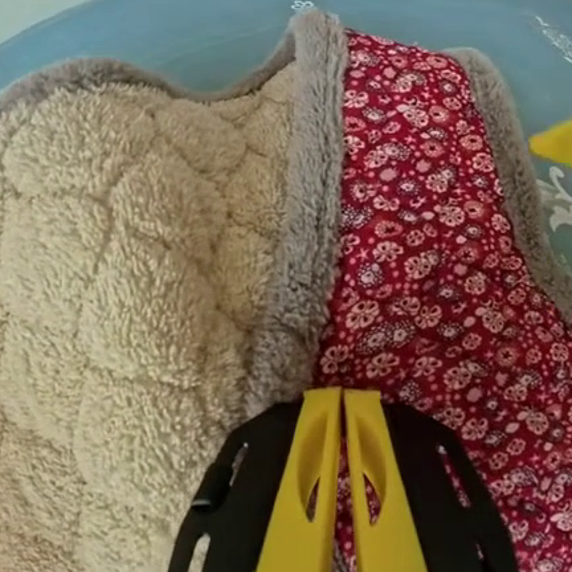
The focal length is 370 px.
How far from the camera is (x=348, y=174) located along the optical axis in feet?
0.626

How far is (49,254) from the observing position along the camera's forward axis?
0.130 meters

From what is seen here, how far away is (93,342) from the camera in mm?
129

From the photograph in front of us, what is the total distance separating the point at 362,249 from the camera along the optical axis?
0.177 m

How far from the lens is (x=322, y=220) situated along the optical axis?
6.97 inches

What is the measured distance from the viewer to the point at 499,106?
0.206 m

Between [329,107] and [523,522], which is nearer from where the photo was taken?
[523,522]

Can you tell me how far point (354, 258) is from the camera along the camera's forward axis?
0.576 ft

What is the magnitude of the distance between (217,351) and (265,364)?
0.020 metres

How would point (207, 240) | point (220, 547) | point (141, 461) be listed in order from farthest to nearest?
1. point (207, 240)
2. point (141, 461)
3. point (220, 547)

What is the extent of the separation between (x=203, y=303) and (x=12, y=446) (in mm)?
101

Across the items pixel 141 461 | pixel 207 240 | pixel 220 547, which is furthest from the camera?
pixel 207 240

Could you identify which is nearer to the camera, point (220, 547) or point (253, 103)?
point (220, 547)

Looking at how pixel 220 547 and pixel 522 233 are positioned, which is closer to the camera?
pixel 220 547

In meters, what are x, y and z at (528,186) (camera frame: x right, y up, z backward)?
(0.136, 0.068, -0.192)

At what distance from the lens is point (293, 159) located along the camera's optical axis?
0.623 feet

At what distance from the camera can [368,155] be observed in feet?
0.646

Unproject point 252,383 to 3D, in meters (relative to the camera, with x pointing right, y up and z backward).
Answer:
(-0.014, -0.038, -0.145)

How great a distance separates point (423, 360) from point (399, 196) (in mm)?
86

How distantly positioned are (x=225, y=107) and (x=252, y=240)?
8.8 centimetres

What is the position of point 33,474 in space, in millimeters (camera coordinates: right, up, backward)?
(-107, -66, -121)

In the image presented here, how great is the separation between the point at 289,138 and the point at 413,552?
200 mm

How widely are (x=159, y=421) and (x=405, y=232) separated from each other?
14.1cm
